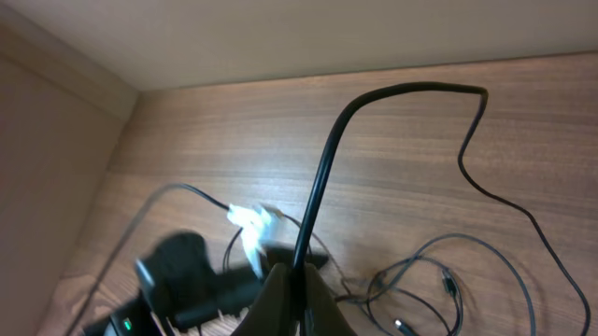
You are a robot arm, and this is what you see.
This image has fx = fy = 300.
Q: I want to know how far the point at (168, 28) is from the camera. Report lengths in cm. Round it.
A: 63 cm.
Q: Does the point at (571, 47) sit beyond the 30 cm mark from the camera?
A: Yes.
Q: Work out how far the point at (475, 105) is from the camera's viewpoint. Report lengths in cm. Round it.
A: 48 cm.
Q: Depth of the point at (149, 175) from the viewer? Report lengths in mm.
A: 794 mm.
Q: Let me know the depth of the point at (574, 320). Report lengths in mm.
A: 341 mm.
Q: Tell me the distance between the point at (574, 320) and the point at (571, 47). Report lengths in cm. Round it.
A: 37 cm.
